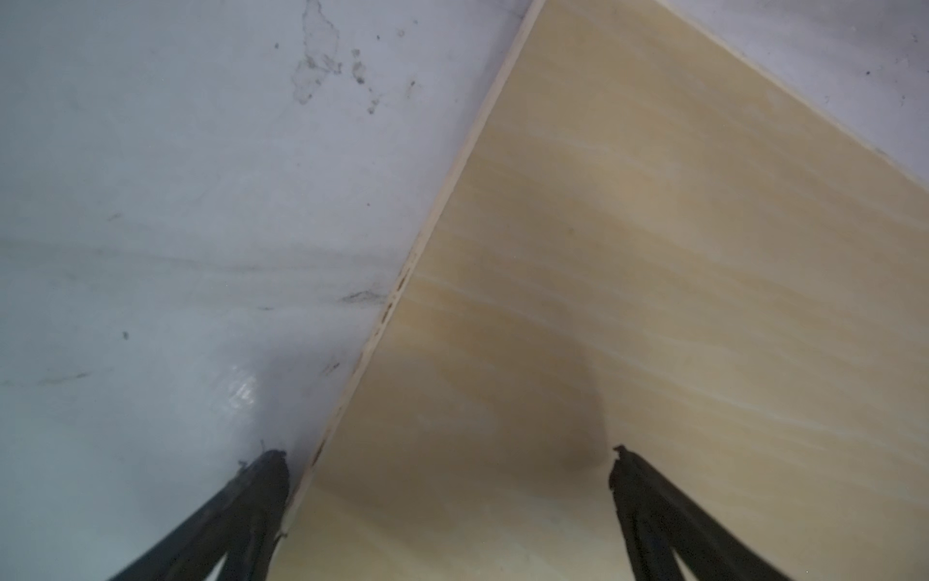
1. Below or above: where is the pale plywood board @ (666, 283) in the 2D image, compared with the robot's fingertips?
above
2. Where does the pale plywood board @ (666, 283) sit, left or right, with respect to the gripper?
right
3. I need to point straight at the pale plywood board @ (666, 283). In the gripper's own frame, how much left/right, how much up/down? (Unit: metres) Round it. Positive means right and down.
(0.07, -0.04)
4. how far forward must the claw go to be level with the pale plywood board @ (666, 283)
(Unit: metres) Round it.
0.04
